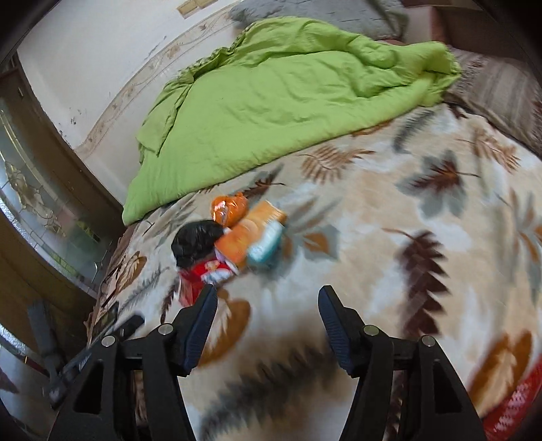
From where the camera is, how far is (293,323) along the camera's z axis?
0.696 ft

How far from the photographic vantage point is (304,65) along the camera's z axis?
0.46 m

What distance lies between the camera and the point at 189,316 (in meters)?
0.09

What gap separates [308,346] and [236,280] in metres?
0.15

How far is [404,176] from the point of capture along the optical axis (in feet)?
0.88

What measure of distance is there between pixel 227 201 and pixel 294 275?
19.1 centimetres

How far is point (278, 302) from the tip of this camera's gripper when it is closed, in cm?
12.3

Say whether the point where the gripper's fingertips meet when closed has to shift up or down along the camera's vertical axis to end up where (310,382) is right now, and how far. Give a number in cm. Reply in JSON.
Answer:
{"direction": "down", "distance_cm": 10.5}

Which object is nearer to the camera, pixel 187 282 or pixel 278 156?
pixel 187 282

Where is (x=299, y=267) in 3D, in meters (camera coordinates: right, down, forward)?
(0.041, 0.043, 0.264)

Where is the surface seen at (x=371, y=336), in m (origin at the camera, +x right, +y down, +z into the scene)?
(0.042, 0.041, 0.070)

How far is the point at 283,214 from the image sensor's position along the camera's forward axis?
0.29 metres

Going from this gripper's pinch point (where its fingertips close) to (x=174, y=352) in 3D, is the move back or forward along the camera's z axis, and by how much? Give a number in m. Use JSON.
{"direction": "back", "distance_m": 0.063}

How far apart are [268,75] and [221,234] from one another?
528 millimetres

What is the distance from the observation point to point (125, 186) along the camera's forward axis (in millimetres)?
1082

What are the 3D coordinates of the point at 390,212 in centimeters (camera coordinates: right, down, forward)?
(16.4, -2.9, 24.2)

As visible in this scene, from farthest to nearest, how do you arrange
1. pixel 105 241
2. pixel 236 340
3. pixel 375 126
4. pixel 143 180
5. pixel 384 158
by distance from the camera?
pixel 105 241
pixel 143 180
pixel 375 126
pixel 384 158
pixel 236 340

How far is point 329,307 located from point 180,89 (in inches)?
31.19

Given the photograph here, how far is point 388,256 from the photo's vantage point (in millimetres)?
206

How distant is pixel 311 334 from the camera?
194 mm

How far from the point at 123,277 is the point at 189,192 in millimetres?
330

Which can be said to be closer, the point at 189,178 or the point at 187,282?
the point at 187,282

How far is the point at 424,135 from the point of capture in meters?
0.30

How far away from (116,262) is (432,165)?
0.92 meters

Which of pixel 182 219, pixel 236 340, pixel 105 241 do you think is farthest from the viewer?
pixel 105 241

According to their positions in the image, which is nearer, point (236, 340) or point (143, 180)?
point (236, 340)

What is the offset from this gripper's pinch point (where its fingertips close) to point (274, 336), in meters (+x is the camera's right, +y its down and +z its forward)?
(0.007, 0.077, 0.083)
